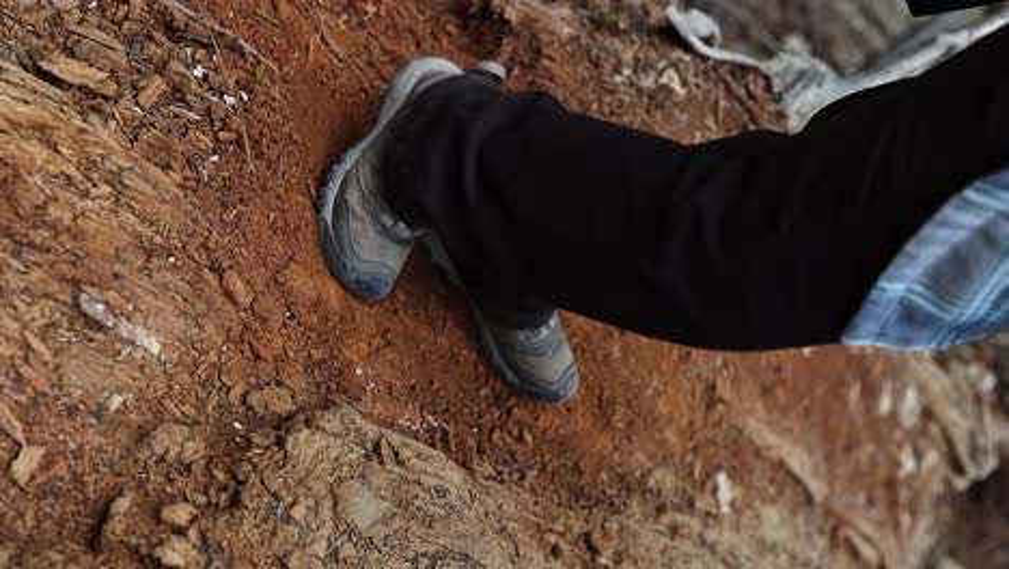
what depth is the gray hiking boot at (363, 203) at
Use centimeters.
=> 205.2 centimeters or so.
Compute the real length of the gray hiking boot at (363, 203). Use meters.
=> Looks like 0.282 meters.
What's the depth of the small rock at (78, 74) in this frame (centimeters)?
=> Depth: 185.1 centimeters.
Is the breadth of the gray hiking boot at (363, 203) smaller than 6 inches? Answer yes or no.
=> Yes
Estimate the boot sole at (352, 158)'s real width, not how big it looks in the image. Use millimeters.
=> I'd estimate 129 millimeters.
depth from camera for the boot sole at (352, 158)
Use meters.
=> 2.058 meters from the camera.
